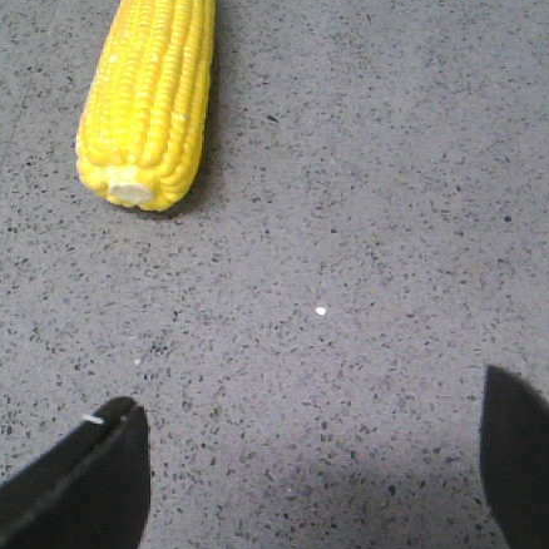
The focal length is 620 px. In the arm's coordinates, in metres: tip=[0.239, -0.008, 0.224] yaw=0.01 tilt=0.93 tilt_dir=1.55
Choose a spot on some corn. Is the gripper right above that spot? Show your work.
Corn: at (142, 123)
Spot straight below the gripper: (311, 542)
Error right in the picture ≈ -0.067 m
Error up in the picture ≈ 0.150 m
Picture right, in the arm's axes = (cos(yaw), sin(yaw)) = (cos(0.01), sin(0.01)) = (1.000, 0.010)
Picture up, in the arm's axes = (-sin(yaw), cos(yaw)) = (-0.010, 1.000)
Move = error right * picture right + error up * picture up = -0.067 * (1.000, 0.010) + 0.150 * (-0.010, 1.000) = (-0.069, 0.149) m
Goal = tip + move = (0.239, -0.008) + (-0.069, 0.149) = (0.170, 0.141) m
Distance to move = sqrt((-0.069)^2 + 0.149^2) = 0.164 m
Lined up (within 0.02 m)? 0.164 >= 0.02, so no
